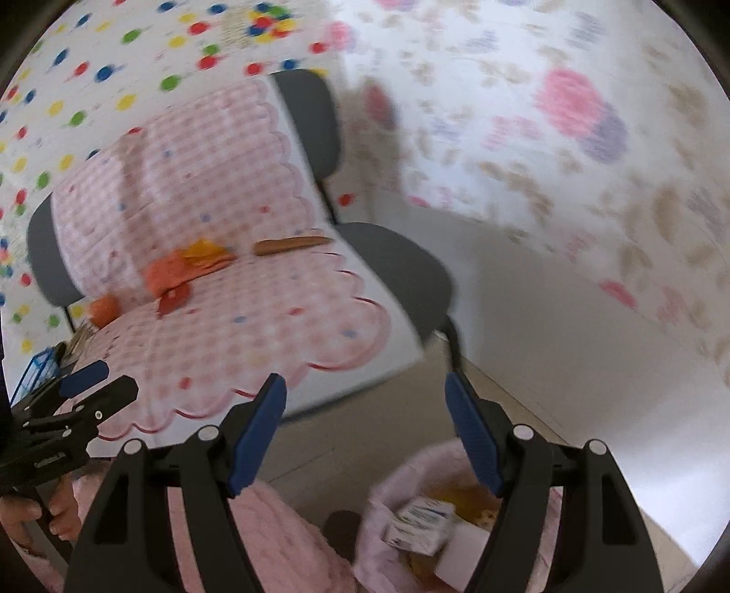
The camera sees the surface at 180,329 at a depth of 31.9 cm.
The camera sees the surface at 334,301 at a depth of 31.3 cm.
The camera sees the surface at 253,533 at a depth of 18.0 cm.
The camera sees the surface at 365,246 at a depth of 40.5 cm.
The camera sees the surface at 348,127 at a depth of 71.2 cm.
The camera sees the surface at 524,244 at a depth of 44.5 cm.
